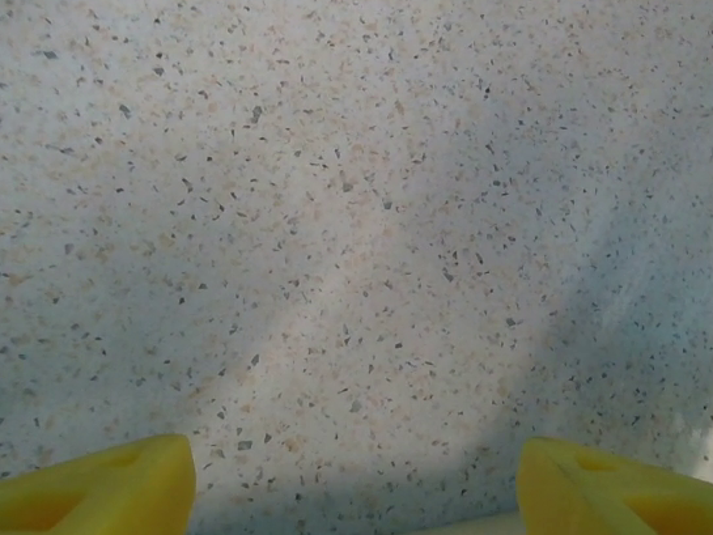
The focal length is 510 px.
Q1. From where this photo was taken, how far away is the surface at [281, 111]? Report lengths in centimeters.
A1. 19.8 cm

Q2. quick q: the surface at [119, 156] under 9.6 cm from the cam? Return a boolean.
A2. False

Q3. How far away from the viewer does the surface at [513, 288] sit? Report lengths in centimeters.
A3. 20.9 cm

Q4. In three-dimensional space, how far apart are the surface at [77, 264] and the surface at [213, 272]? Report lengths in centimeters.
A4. 4.4 cm

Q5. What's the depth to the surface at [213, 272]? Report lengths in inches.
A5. 7.0 in

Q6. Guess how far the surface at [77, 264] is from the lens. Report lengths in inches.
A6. 6.5 in

